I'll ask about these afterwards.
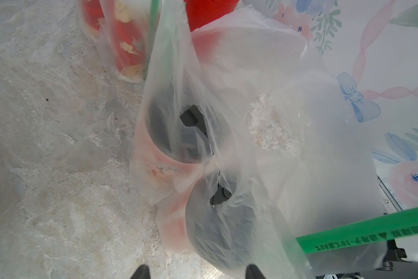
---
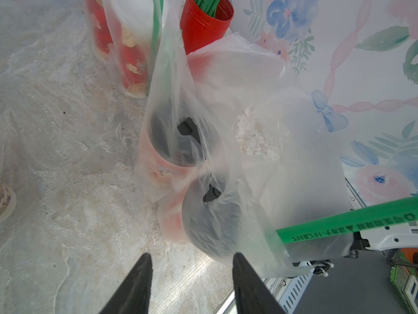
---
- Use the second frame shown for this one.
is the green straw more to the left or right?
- Right.
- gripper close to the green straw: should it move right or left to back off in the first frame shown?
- Left.
